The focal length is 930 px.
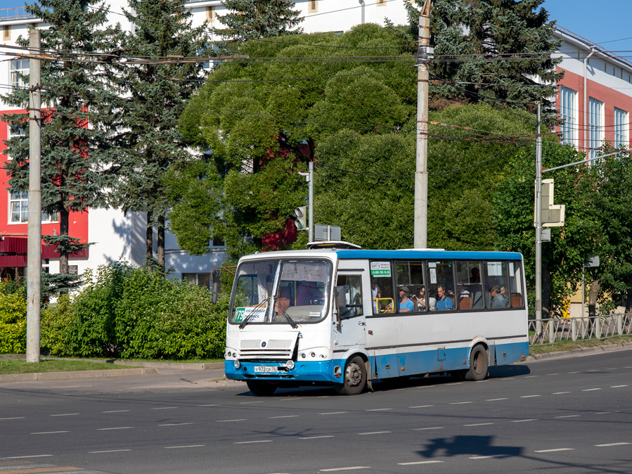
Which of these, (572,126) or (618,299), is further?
(572,126)

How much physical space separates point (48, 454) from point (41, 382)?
11.9 meters

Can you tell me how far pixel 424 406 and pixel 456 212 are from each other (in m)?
20.4

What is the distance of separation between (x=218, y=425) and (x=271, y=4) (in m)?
36.1

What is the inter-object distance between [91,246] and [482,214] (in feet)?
93.2

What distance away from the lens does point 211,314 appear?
82.8 ft

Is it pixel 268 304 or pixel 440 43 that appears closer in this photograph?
pixel 268 304

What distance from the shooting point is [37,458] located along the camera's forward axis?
9805mm

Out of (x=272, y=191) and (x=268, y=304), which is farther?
(x=272, y=191)

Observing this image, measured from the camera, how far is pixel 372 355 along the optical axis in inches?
707

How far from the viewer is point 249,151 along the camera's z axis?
39.4 metres

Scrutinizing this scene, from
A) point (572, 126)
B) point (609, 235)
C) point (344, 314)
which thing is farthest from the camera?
point (572, 126)

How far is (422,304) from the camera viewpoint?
19.2m

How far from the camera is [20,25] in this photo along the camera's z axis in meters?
58.3

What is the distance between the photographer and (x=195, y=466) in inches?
360

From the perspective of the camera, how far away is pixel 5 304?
93.6 ft

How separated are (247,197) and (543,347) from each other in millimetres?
15190

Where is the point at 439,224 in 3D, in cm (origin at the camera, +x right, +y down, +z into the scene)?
(470, -47, 3517)

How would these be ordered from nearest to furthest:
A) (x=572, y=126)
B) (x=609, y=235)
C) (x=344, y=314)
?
(x=344, y=314) → (x=609, y=235) → (x=572, y=126)

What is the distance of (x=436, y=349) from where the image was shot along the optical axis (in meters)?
19.4

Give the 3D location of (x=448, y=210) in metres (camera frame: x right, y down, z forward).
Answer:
(4.99, -1.00, 34.94)

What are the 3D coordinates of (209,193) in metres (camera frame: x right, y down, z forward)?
(-4.72, -1.94, 41.22)

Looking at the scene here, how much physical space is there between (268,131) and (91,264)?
68.4 feet
